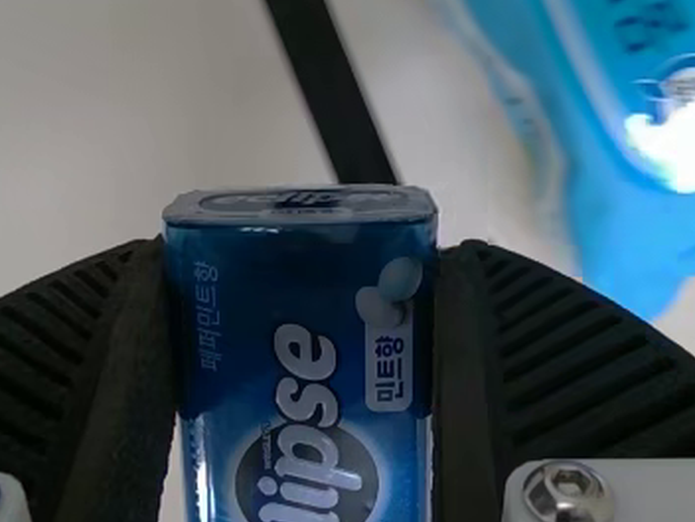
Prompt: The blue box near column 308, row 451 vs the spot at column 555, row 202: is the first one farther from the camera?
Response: no

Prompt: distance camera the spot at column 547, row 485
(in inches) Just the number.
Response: 2.5

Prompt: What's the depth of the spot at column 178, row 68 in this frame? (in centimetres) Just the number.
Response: 23.7

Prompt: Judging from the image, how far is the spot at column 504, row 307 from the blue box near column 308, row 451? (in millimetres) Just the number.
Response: 35

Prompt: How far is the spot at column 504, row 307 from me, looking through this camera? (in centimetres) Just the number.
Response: 10.0

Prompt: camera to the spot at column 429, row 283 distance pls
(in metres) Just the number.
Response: 0.108

